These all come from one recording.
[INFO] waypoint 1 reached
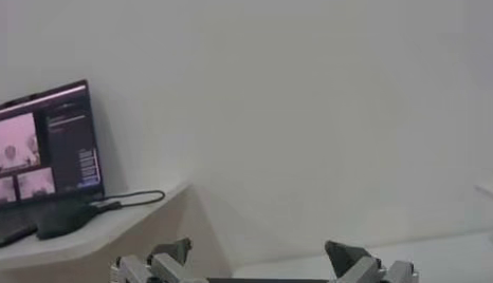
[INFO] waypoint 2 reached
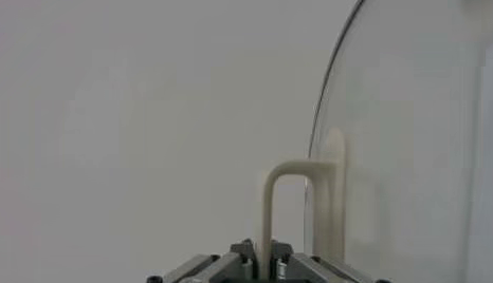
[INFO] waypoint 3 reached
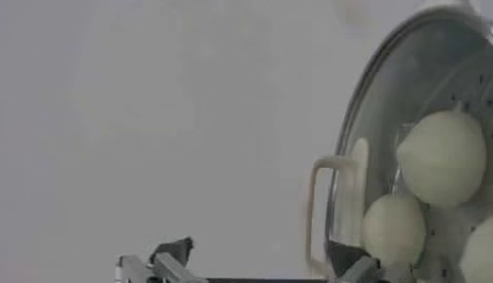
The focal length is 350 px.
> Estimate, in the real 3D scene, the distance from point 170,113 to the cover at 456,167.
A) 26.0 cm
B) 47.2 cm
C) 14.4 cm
B)
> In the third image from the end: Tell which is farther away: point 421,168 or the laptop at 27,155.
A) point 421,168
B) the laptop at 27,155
B)
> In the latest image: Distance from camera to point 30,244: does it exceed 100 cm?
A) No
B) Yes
A)
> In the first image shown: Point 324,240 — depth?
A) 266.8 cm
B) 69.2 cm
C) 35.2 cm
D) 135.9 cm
B)
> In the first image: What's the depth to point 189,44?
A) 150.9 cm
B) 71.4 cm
B)
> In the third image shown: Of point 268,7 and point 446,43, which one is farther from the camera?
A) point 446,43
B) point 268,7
B)
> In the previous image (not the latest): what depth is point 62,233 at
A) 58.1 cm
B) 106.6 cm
A)
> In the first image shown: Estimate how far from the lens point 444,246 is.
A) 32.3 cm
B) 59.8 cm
B)
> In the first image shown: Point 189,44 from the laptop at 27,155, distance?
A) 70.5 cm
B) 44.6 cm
B)
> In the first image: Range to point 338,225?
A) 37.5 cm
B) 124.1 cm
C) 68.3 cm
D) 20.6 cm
C)
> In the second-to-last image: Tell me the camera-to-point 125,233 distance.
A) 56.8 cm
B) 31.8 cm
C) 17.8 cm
A)
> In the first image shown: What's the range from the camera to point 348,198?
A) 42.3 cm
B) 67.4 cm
B)
